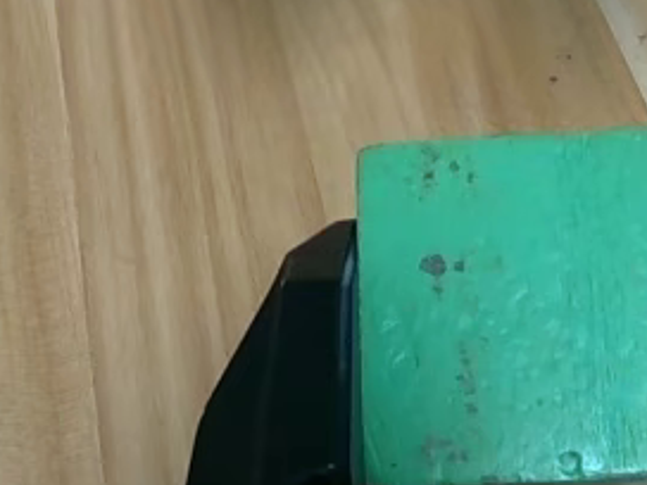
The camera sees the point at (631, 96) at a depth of 22 centimeters.
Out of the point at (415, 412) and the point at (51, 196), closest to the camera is the point at (415, 412).
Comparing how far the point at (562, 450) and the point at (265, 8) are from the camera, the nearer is the point at (562, 450).
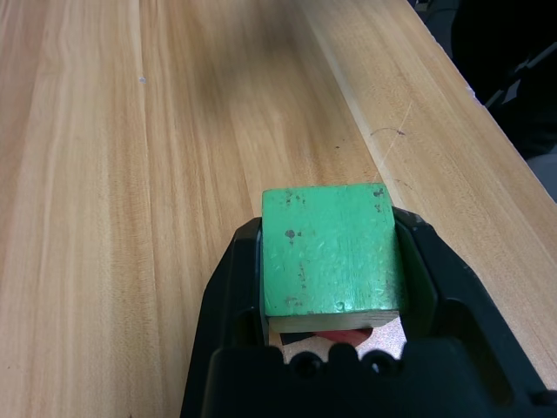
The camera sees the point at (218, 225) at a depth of 19 centimeters.
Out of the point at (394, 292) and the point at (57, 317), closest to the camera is the point at (394, 292).
